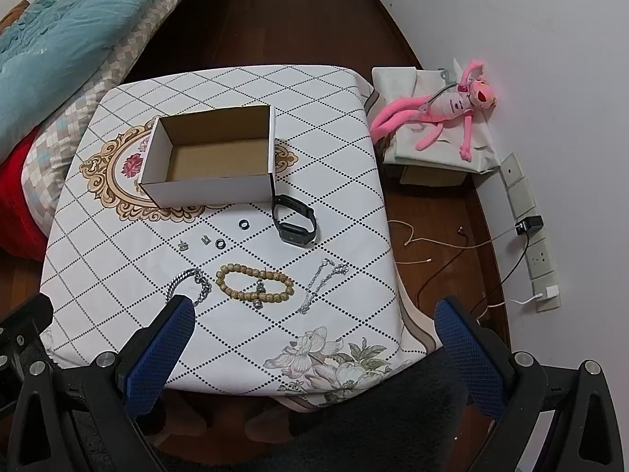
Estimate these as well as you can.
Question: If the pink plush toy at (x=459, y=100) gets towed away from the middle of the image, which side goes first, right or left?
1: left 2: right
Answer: 2

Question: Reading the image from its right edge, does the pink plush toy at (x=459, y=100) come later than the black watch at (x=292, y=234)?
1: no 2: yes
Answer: 1

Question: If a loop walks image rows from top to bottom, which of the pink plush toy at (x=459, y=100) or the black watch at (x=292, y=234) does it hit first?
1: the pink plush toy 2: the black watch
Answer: 1

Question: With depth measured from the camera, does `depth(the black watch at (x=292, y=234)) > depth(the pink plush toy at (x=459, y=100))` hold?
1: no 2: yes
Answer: 1

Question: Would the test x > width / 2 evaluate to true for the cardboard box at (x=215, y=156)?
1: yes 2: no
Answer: 2

